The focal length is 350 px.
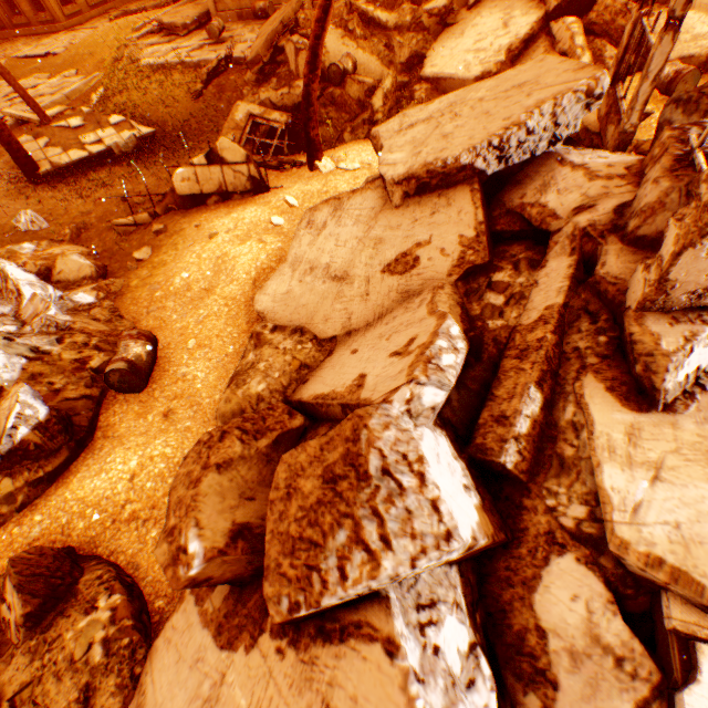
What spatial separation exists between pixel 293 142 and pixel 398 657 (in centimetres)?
1117

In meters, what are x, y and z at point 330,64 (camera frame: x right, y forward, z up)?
(-0.66, 9.84, 8.04)

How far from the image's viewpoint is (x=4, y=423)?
3863mm

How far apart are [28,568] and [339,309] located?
404 centimetres

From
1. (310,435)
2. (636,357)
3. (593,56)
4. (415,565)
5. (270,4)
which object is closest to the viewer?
(415,565)

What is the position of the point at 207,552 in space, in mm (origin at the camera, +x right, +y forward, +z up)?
(-1044, 2521, -1414)

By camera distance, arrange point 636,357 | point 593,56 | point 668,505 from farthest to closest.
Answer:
point 593,56 > point 636,357 > point 668,505

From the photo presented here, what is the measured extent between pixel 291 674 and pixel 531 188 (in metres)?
5.46

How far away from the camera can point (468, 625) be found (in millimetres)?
2414

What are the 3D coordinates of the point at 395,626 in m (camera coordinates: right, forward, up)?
(0.24, 2.03, -1.56)

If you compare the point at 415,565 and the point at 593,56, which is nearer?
the point at 415,565

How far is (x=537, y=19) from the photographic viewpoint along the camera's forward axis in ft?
30.5

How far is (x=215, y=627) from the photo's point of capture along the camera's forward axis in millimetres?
2865

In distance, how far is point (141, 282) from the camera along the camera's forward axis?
6746 millimetres

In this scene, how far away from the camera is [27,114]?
14.6 metres

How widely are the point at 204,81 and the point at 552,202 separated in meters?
13.5

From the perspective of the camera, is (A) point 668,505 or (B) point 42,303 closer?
(A) point 668,505

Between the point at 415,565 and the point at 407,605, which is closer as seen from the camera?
the point at 415,565

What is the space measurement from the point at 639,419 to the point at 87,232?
36.4 feet

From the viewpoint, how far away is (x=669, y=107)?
4.39 meters

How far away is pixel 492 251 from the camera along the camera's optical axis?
455 centimetres

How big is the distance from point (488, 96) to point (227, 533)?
6209 mm

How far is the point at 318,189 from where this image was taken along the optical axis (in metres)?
7.68
